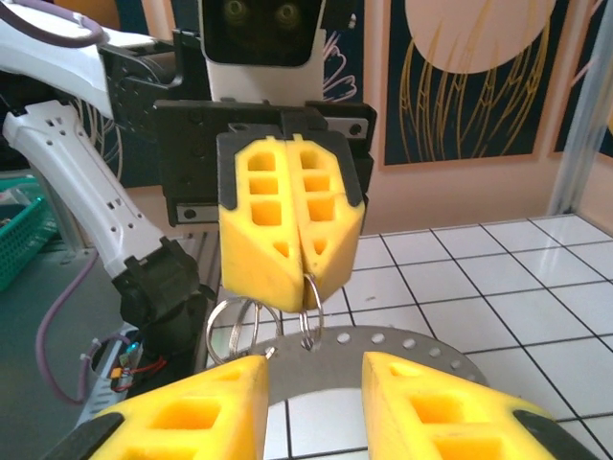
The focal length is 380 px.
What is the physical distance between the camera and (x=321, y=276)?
0.116m

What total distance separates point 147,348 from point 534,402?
0.454 meters

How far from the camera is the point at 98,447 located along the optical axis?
0.056 m

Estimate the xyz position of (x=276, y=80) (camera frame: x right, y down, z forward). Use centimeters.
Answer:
(-1.3, -6.8, 16.8)

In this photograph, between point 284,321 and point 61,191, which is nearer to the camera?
point 61,191

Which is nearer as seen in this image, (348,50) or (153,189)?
(348,50)

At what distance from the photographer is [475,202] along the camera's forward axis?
2.627 ft

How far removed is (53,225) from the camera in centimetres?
78.3

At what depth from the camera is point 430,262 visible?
0.645 metres

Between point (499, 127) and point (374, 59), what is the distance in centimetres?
28.6

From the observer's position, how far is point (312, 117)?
160 millimetres

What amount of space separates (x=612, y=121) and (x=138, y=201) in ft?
2.996

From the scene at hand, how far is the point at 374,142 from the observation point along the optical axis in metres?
0.726

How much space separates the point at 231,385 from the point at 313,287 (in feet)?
0.152

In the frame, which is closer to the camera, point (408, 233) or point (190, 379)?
point (190, 379)

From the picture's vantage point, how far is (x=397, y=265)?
25.33 inches

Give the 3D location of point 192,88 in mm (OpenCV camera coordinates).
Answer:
(-74, -93, 242)

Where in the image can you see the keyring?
(307, 341)
